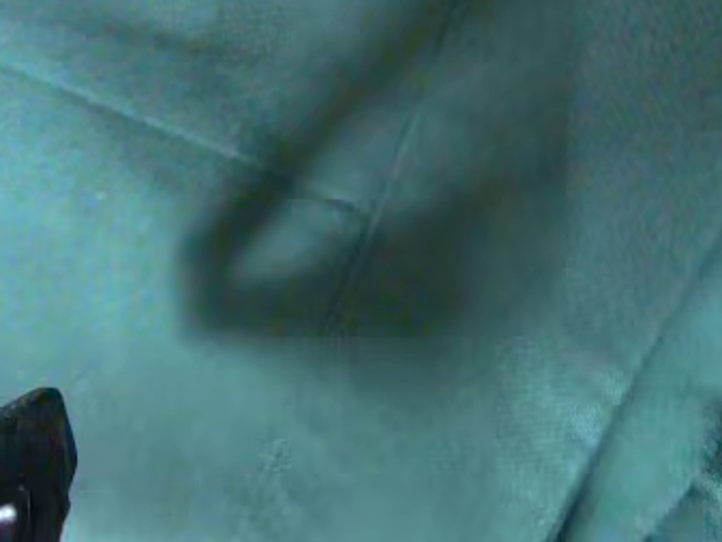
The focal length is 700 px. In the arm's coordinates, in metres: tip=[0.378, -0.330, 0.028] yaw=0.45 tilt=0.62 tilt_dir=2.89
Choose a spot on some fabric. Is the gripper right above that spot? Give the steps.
Fabric: at (397, 129)
Spot straight below the gripper: (459, 397)
Error right in the image ≈ -0.006 m
Error up in the image ≈ 0.041 m
Image right, in the arm's axes = (cos(yaw), sin(yaw)) = (cos(0.45), sin(0.45)) = (0.900, 0.435)
Image up, in the arm's axes = (-sin(yaw), cos(yaw)) = (-0.435, 0.900)
Move = error right × image right + error up × image up = -0.006 × (0.900, 0.435) + 0.041 × (-0.435, 0.900) = (-0.023, 0.034) m
Goal = tip + move = (0.378, -0.330) + (-0.023, 0.034) = (0.355, -0.296) m
Distance to move = √((-0.023)² + 0.034²) = 0.041 m
Lined up (within 0.02 m)? 0.041 ≥ 0.02, so no
